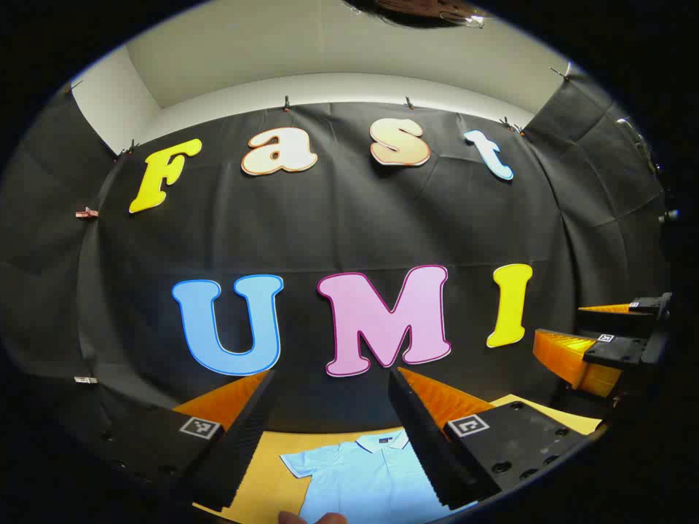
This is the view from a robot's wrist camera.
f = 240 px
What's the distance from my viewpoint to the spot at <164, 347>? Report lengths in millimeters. The camera is 505 millimeters from the spot at <164, 347>.
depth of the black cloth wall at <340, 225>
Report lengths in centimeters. Roughly 60.4 centimeters from the viewpoint.
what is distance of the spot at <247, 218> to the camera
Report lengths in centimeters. 57.9 centimeters or so.
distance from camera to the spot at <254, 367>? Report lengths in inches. It's roughly 21.1 inches from the lens.
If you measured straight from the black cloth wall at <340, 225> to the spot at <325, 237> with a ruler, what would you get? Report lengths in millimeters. My estimate is 54 millimeters.
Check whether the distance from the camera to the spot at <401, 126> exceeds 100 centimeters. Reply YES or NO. NO
